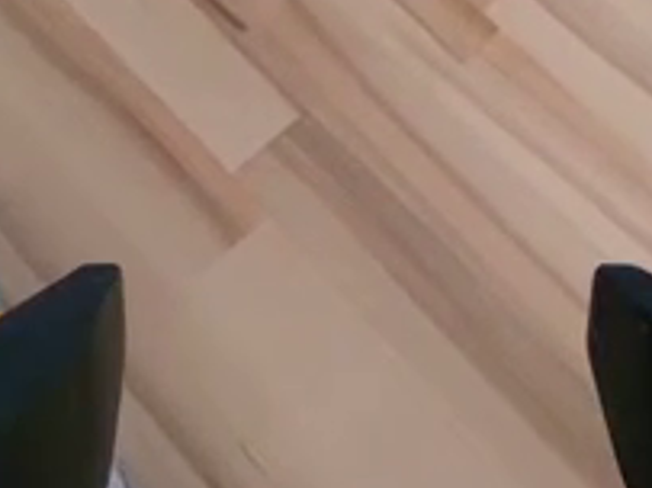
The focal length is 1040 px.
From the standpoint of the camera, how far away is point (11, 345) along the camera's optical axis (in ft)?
0.279

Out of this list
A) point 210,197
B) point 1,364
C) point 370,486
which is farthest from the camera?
point 210,197

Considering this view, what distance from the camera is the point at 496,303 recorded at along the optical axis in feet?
1.465

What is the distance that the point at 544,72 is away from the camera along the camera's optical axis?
477mm

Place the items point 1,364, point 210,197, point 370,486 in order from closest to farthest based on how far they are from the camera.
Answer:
point 1,364 < point 370,486 < point 210,197

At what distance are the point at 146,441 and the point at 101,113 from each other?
0.527 feet

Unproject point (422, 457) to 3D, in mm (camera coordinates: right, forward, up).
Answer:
(37, 428, -83)

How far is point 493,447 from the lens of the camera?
42.9 cm

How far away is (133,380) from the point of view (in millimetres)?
441

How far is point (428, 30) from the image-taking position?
486 millimetres

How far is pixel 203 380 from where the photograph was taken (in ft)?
1.442

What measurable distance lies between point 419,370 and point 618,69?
0.166 metres

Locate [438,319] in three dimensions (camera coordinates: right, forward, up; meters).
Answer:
(0.046, 0.445, -0.030)

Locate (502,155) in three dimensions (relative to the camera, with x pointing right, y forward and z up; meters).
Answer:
(0.077, 0.466, 0.040)

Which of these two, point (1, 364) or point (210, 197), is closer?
point (1, 364)

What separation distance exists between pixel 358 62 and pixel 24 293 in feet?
0.598

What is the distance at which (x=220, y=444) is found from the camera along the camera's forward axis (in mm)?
432

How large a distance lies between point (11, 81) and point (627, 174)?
28.4 cm

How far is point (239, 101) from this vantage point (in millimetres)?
478

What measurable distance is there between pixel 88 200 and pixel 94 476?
1.248ft

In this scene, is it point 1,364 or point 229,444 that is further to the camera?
point 229,444

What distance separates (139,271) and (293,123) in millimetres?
95
